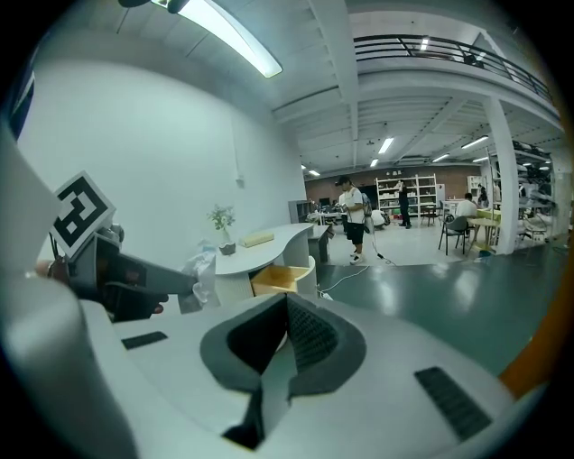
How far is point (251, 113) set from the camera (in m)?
1.360

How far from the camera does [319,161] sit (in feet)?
16.111

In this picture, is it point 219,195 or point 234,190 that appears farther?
point 234,190

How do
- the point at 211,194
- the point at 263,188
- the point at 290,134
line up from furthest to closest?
the point at 290,134, the point at 263,188, the point at 211,194

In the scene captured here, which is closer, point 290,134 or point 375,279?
point 375,279

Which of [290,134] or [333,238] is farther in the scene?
[333,238]

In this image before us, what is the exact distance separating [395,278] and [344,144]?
373.5 centimetres

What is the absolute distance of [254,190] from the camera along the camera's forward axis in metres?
1.434

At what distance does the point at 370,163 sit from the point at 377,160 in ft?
1.947

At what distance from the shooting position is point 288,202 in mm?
2122

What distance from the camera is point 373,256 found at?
97.00 inches

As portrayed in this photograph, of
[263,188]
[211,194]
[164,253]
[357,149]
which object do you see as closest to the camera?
[164,253]

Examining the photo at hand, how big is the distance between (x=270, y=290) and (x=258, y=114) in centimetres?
205.3

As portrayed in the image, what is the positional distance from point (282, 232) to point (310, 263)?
557 mm

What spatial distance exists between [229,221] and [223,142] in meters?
0.792

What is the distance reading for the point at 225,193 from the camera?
1084 millimetres

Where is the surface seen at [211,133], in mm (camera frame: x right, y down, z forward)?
(-641, -814, 927)

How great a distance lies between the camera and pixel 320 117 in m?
2.149

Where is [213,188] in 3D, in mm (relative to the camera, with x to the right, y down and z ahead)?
(-584, -322, 980)

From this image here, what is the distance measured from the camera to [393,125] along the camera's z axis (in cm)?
222.2

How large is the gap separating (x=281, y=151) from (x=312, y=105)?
0.856 meters

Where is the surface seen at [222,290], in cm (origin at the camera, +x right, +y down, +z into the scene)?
(-34.4, 32.9, 65.4)

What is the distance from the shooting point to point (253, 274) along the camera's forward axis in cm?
76.8
